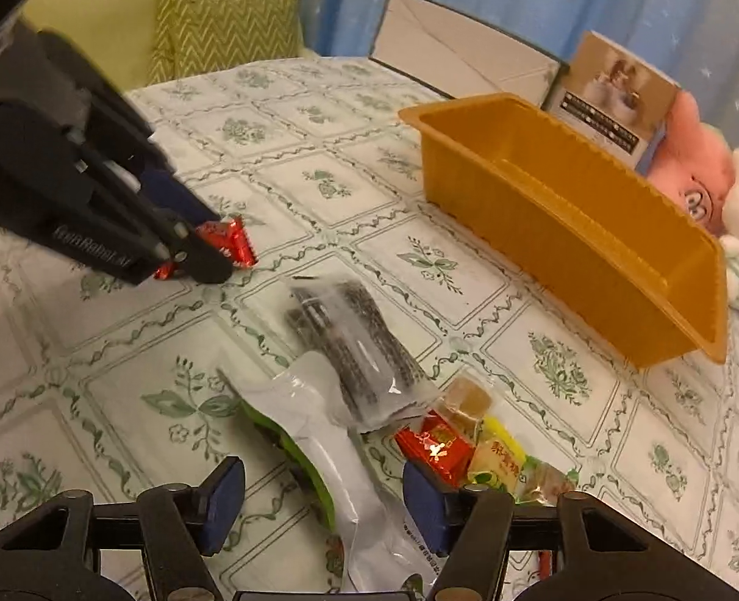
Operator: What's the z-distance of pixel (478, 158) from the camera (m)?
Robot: 0.280 meters
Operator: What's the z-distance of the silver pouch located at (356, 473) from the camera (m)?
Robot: 0.148 meters
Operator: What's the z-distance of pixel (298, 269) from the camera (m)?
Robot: 0.252 meters
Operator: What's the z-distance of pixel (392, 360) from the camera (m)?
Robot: 0.196 meters
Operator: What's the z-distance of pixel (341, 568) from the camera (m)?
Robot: 0.141 meters
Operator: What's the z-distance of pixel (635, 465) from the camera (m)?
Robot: 0.220 meters
